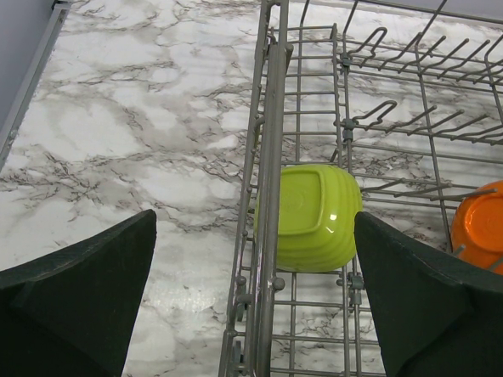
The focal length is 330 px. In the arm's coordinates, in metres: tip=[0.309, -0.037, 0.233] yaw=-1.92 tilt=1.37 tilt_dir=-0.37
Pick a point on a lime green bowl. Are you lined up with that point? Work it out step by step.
Lime green bowl: at (320, 194)
Where the gripper would land if lowered straight down: (237, 297)
Gap right in the image ~ 0.061 m
Gap up in the image ~ 0.064 m
Image right, in the arm's axes = (cos(yaw), sin(yaw)) = (cos(-1.92), sin(-1.92)) = (-0.342, -0.940)
Image up, in the arm's axes = (-sin(yaw), cos(yaw)) = (0.940, -0.342)
Move = gap right * image right + gap up * image up = 0.061 * (-0.342, -0.940) + 0.064 * (0.940, -0.342) = (0.039, -0.079) m
Target = tip + move = (0.309, -0.037) + (0.039, -0.079) = (0.348, -0.116) m
Distance to move = sqrt(0.039**2 + (-0.079)**2) = 0.088 m
Lined up (within 0.02 m)? 0.088 >= 0.02, so no
